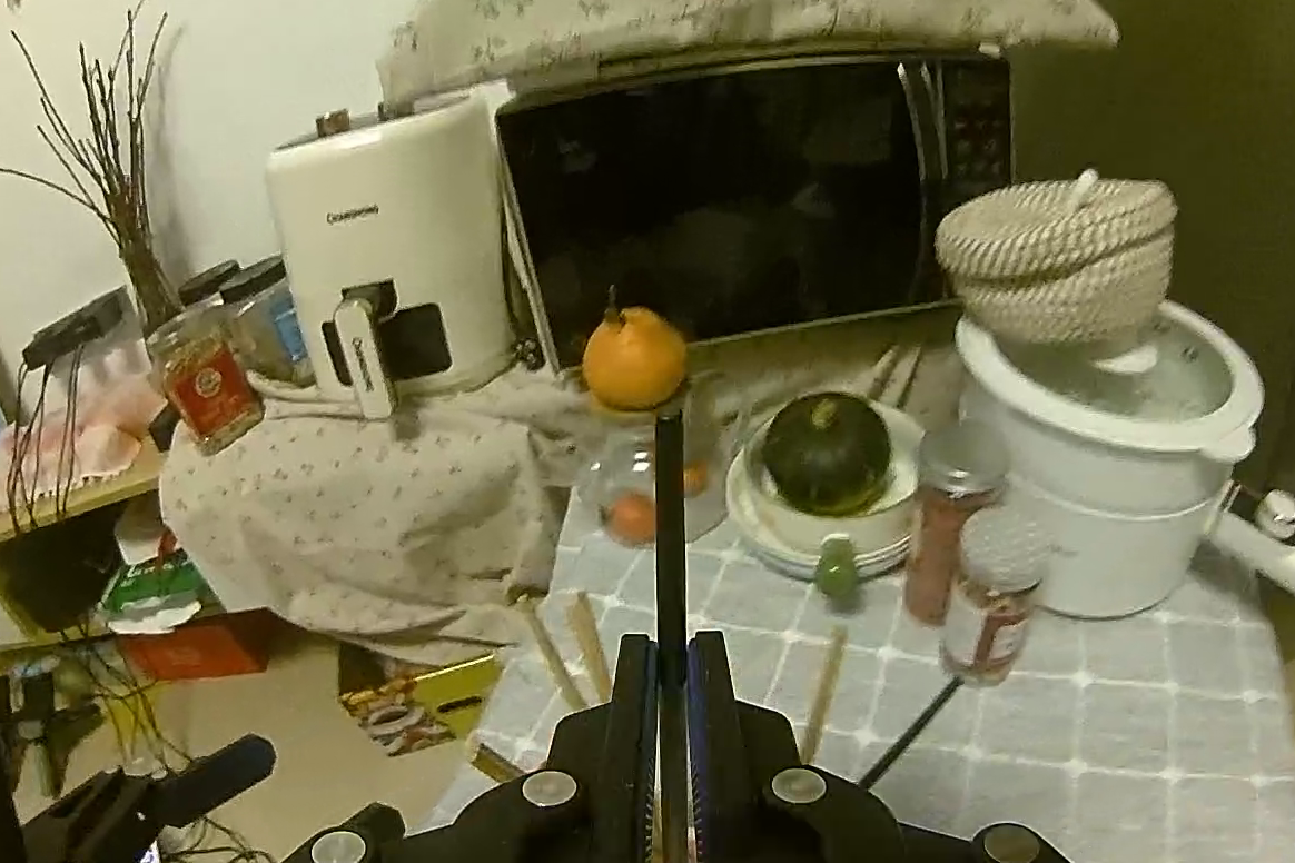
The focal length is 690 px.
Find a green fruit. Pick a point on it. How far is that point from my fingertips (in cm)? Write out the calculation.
Where the fingertips would meet: pixel (681, 668), depth ≈ 12.9 cm
Green fruit: pixel (828, 453), depth ≈ 49.4 cm
Ahead = object depth - fingertip depth = 49.4 - 12.9 = 36.5 cm
Right of the fingertips ≈ 11.1 cm
Down from the fingertips ≈ -5.6 cm
Total distance = sqrt(ahead^2 + right^2 + down^2) = sqrt(36.5^2 + 11.1^2 + (-5.6)^2) = 38.6 cm
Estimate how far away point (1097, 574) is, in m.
0.400
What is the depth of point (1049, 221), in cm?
34.4
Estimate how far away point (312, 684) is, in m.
0.896
